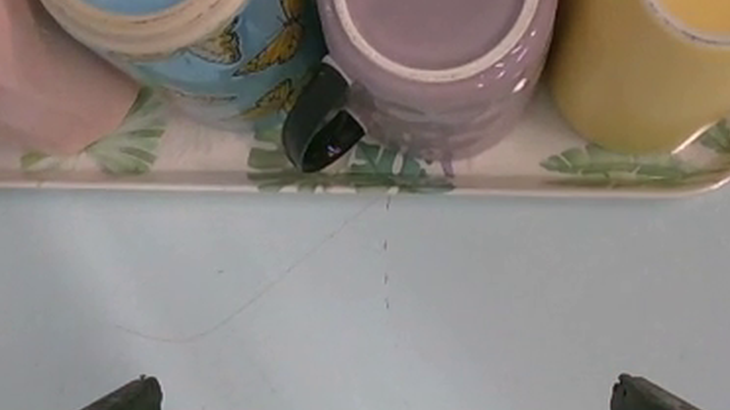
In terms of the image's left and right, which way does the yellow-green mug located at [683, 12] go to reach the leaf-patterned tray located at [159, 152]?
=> left
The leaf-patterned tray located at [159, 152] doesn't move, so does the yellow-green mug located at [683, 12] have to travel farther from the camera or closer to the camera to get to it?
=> farther
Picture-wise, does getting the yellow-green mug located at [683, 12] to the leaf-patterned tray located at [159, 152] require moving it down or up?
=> down
